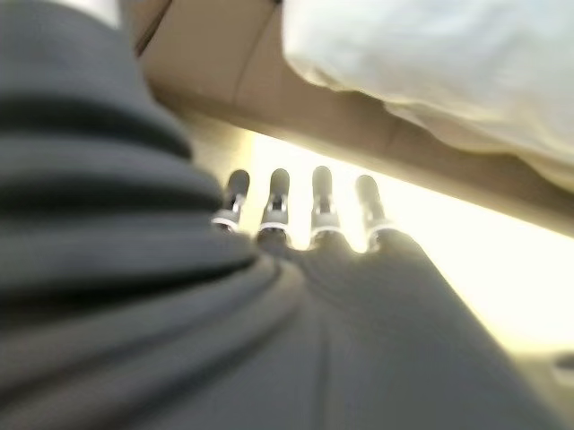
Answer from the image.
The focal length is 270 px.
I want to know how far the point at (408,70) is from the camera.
~17.4 cm
